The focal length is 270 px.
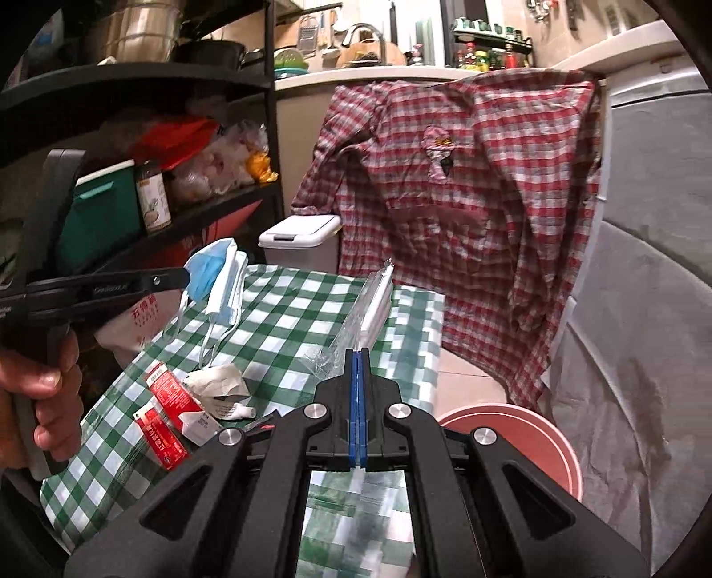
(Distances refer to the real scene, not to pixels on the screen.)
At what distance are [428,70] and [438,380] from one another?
885mm

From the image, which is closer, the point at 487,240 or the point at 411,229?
the point at 487,240

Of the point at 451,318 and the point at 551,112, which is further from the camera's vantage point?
the point at 451,318

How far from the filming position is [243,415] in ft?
0.923

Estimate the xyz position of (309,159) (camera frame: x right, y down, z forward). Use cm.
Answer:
(-15.1, -42.8, 80.4)

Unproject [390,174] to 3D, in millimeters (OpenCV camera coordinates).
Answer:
(98, -327, 711)

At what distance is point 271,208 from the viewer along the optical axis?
900 millimetres

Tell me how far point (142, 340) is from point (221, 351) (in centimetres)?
26.1

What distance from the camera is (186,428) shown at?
21.4 centimetres

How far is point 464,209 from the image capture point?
601mm

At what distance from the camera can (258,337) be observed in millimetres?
411

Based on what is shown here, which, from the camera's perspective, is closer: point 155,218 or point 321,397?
point 321,397

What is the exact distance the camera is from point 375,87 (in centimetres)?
63.7

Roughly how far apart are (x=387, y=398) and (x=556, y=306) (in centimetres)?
52.9

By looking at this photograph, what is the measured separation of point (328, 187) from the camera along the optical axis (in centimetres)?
81.6

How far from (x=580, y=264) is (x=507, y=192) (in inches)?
8.10

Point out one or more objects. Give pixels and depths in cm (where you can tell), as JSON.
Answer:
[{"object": "table", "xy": [285, 320], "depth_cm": 44.9}, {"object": "pink bucket", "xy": [534, 440], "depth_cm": 28.6}, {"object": "clear plastic wrapper", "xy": [370, 307]}]

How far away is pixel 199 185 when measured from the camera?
597 millimetres
